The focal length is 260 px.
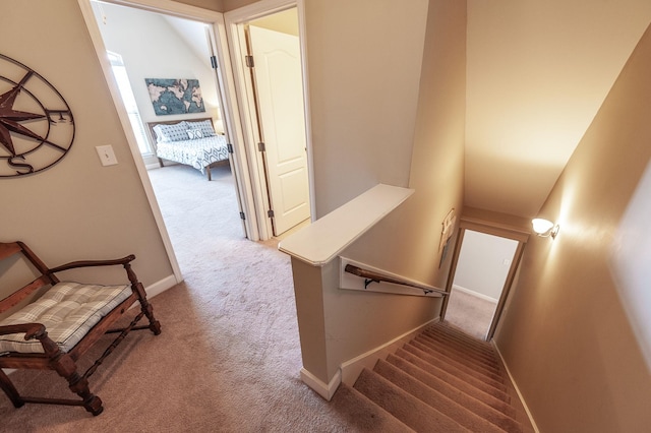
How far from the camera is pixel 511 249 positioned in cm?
457

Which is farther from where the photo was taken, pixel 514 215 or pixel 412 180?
pixel 514 215

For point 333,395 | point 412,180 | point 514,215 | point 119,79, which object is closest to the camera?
point 333,395

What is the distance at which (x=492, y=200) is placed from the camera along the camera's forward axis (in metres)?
3.35

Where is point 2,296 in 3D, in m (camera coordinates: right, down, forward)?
(-1.80, 0.44, 1.45)

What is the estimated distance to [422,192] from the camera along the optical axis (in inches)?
72.5

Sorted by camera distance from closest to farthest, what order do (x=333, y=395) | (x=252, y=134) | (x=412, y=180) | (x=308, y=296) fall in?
(x=308, y=296) < (x=333, y=395) < (x=412, y=180) < (x=252, y=134)

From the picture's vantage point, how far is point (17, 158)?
1.39 meters

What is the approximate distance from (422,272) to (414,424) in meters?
1.35

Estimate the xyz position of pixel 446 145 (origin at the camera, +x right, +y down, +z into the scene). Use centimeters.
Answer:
(94, -55, 204)

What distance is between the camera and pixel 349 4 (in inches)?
57.6

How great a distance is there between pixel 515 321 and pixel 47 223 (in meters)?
3.97

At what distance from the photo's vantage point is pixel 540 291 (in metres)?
2.21

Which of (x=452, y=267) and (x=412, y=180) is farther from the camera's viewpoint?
(x=452, y=267)

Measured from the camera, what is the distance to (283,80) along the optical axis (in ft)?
8.77

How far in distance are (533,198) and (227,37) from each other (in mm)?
3506

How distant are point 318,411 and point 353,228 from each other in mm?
938

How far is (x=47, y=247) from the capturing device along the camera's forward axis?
1.56 meters

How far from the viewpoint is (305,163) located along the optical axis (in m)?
3.18

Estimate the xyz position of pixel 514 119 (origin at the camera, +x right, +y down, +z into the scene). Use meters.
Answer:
(1.55, -0.80, 2.15)

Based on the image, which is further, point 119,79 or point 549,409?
point 119,79

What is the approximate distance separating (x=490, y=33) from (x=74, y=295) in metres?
3.06

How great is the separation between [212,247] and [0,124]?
1.81 m
